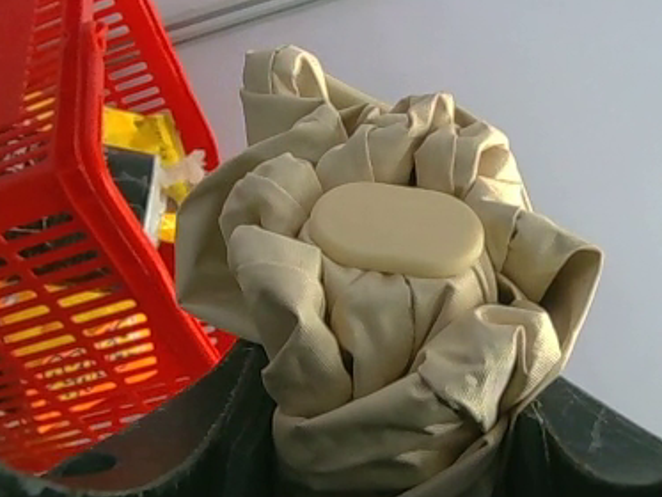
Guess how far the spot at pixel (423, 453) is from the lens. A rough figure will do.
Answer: The camera is 9 cm from the spot at pixel (423, 453).
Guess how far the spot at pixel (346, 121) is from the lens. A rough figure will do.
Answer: The camera is 13 cm from the spot at pixel (346, 121).
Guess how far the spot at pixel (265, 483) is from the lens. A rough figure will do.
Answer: The camera is 10 cm from the spot at pixel (265, 483).
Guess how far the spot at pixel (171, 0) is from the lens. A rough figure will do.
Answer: The camera is 86 cm from the spot at pixel (171, 0).
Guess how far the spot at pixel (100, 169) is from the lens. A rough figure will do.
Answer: The camera is 38 cm from the spot at pixel (100, 169).
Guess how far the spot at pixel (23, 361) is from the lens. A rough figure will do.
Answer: The camera is 49 cm from the spot at pixel (23, 361).
